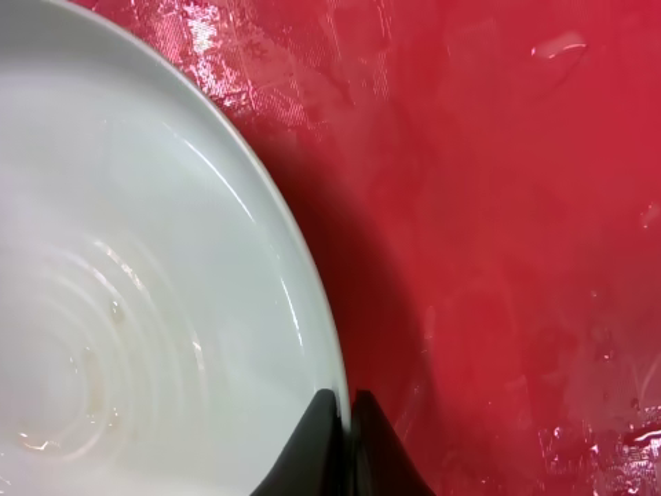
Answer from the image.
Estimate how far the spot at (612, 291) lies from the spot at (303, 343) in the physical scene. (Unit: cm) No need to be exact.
8 centimeters
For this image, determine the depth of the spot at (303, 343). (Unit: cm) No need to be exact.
11 centimeters
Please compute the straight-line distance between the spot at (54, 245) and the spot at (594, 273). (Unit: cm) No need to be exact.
14 centimeters
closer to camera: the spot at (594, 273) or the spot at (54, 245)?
the spot at (594, 273)
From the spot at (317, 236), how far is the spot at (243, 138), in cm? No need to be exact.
3 centimeters
